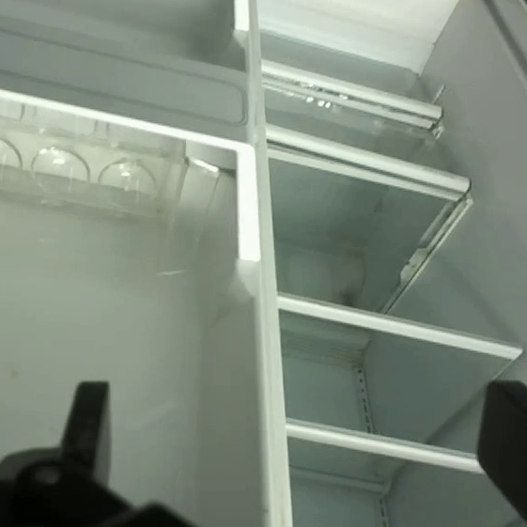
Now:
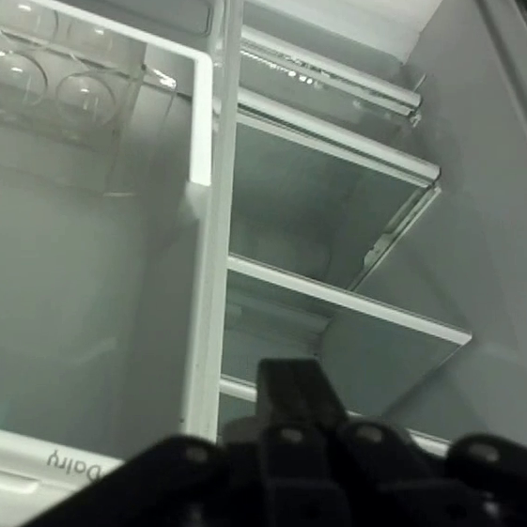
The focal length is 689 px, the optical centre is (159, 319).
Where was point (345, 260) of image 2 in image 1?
[380, 277]
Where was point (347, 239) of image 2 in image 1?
[380, 254]
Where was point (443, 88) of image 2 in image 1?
[464, 98]
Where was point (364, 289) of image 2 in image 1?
[403, 308]
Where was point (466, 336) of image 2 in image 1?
[516, 351]
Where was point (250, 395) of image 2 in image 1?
[310, 435]
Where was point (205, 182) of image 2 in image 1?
[254, 258]
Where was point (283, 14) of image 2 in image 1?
[293, 40]
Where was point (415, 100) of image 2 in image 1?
[436, 112]
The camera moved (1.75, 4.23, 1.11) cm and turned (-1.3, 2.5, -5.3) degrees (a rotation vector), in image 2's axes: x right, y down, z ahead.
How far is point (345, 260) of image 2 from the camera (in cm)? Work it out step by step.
Match in image 1: (380, 277)
Lens distortion: small
Corrected for the turn = (380, 277) rotated by (1.3, -2.5, 5.3) degrees = (351, 281)
Parallax in y = 281 - 260 = 21 px
Pixels from centre = 281 - 319 = -38 px
Depth = (focal length * move down - pixels from centre * move ahead) / parallax = (689 * 4.23 - (-38) * 1.11) / 21 = (2914.47 - (-42.18)) / 21 = 2956.65 / 21 = 140.8 cm
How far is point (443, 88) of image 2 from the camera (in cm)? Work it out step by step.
Match in image 1: (464, 98)
Lens distortion: small
Corrected for the turn = (464, 98) rotated by (1.3, -2.5, 5.3) degrees = (450, 112)
Parallax in y = 112 - 88 = 24 px
Pixels from centre = 112 - 319 = -207 px
Depth = (focal length * move down - pixels from centre * move ahead) / parallax = (689 * 4.23 - (-207) * 1.11) / 24 = (2914.47 - (-229.77)) / 24 = 3144.24 / 24 = 131.0 cm
